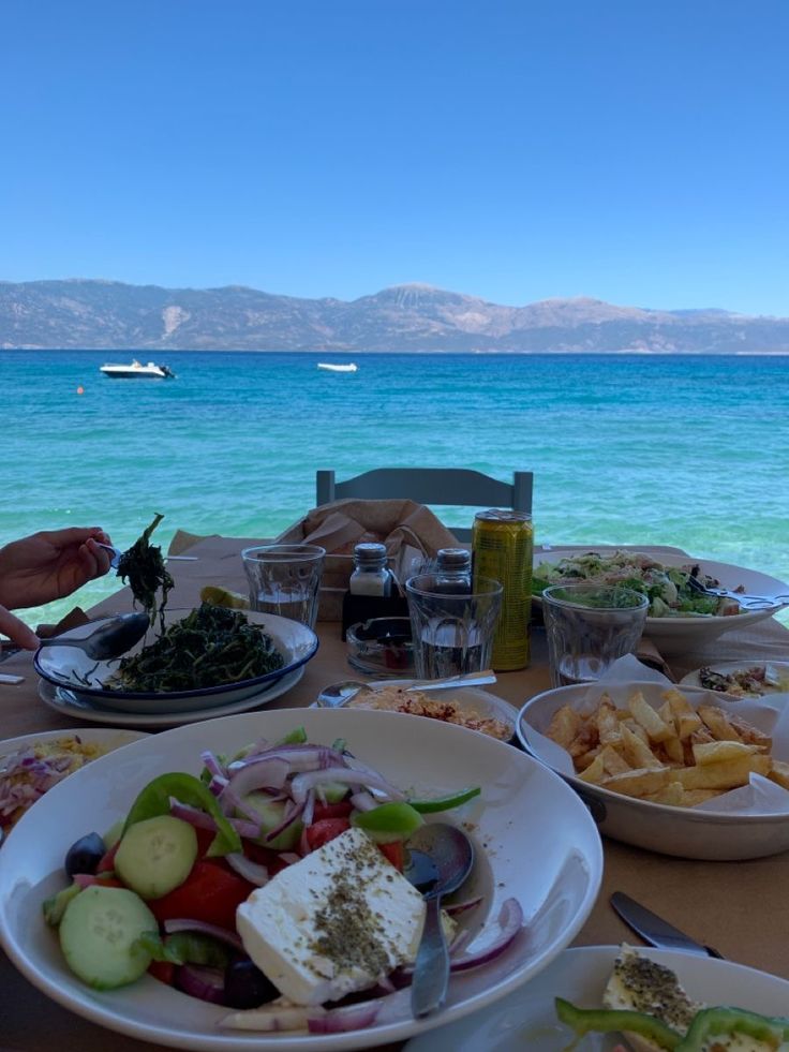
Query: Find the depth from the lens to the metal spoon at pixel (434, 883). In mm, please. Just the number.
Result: 566
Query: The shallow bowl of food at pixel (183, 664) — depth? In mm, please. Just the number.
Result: 884
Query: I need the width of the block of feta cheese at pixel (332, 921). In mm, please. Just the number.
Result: 85
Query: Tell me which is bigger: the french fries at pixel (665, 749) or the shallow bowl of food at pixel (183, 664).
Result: shallow bowl of food
